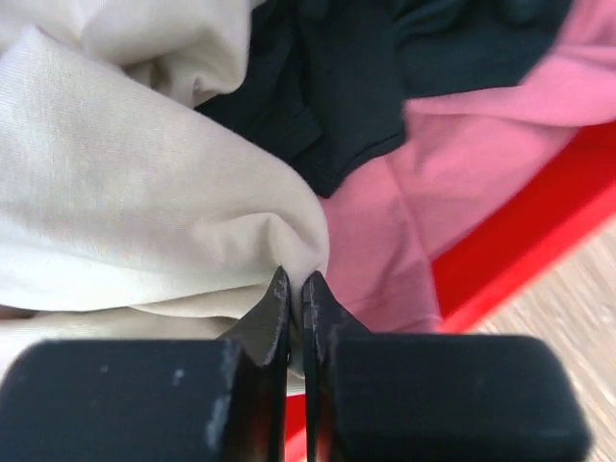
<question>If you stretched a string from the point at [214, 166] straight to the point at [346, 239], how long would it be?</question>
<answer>Roughly 0.081 meters.</answer>
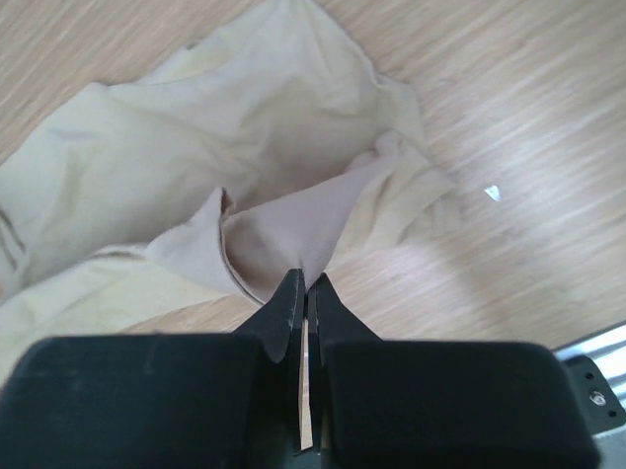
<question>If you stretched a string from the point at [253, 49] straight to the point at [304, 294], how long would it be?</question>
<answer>Roughly 0.313 meters.</answer>
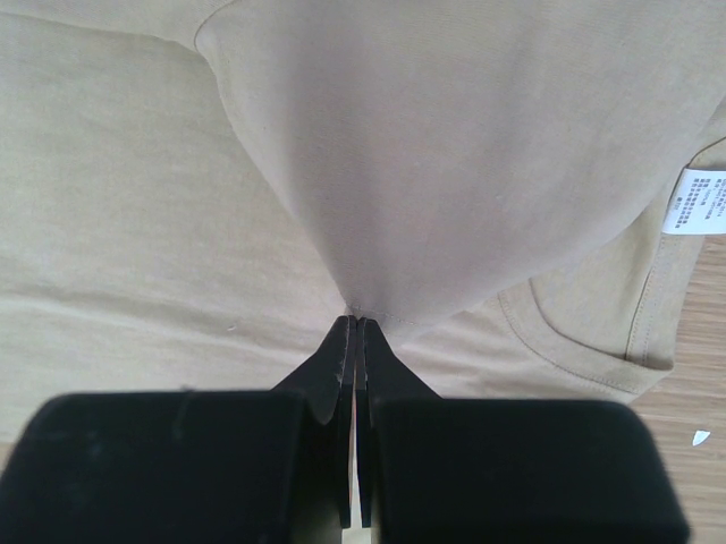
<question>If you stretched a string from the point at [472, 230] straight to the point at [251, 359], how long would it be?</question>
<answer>Roughly 0.141 meters.</answer>
